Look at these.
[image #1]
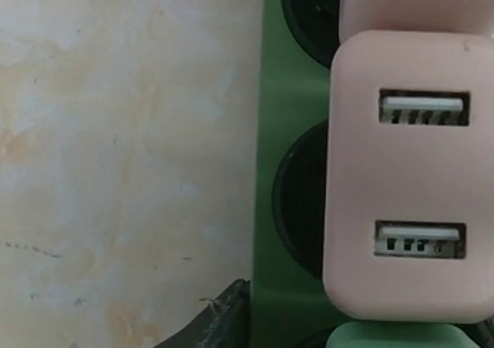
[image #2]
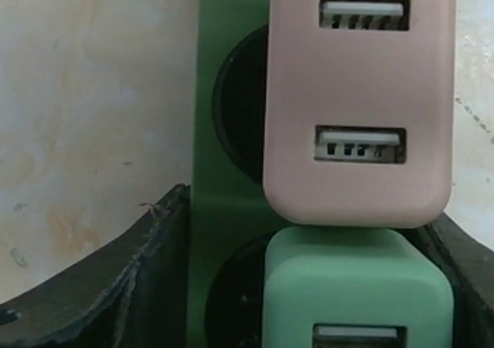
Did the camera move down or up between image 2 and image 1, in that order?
Up.
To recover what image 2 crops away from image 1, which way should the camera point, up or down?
Up.
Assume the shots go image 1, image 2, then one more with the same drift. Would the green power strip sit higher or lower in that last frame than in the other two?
Higher.
